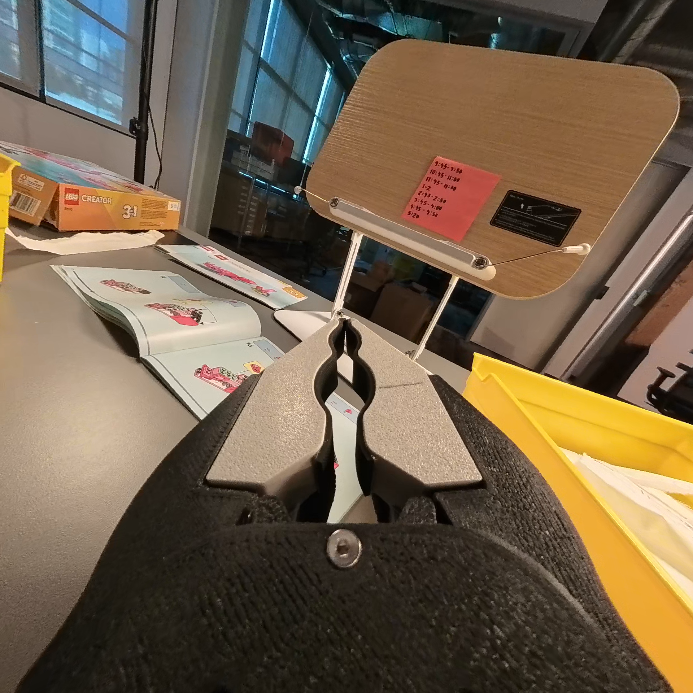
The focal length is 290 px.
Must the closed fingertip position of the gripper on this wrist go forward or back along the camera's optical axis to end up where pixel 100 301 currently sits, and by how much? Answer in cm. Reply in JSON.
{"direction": "forward", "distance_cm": 10.7}

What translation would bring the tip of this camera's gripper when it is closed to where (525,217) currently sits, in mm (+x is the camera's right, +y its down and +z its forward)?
(182, -118, 142)

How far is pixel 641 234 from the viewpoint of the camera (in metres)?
2.969

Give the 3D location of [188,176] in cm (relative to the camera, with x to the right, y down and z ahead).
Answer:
(-163.0, -175.3, 299.4)

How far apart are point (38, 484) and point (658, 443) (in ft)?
1.422

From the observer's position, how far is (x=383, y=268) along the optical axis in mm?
3224

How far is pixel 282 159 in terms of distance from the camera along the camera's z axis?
12.448 feet

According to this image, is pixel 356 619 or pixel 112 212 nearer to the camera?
pixel 356 619

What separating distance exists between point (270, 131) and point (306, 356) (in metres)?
4.491

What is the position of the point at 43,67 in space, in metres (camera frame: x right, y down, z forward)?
(-2.212, -2.036, 2.123)

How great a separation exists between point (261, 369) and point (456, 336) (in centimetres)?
386.5

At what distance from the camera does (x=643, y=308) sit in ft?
6.962

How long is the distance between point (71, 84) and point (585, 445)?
379.6 cm

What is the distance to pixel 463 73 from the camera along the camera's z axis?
331mm

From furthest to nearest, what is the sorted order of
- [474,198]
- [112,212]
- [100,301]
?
[112,212], [474,198], [100,301]

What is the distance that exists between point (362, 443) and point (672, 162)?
4.542 meters

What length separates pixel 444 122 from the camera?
0.335 meters

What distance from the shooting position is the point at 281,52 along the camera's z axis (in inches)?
150.28

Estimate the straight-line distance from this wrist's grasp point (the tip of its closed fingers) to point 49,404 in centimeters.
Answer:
18.3

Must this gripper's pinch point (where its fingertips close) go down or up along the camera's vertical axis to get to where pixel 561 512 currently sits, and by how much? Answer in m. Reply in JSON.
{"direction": "down", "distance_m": 0.047}

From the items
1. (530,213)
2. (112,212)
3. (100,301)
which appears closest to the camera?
(100,301)

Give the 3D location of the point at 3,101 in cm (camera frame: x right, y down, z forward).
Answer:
(-234.4, -167.4, 198.4)

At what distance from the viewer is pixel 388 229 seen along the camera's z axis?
1.099 feet

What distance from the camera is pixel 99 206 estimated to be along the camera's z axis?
423 millimetres

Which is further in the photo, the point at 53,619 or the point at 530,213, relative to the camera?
the point at 530,213

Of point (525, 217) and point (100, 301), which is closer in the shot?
point (100, 301)

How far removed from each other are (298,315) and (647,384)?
361.5 cm
